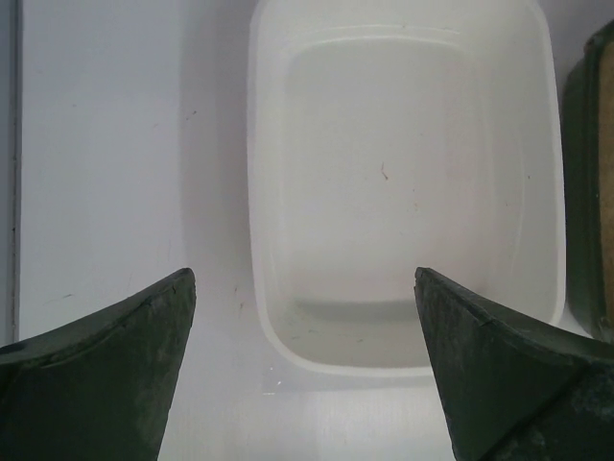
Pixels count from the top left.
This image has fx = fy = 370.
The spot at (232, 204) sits 390 millimetres from the camera.
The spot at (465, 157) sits 405 millimetres from the camera.
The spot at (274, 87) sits 394 millimetres from the camera.
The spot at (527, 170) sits 363 millimetres from the camera.
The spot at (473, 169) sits 405 millimetres from the camera.
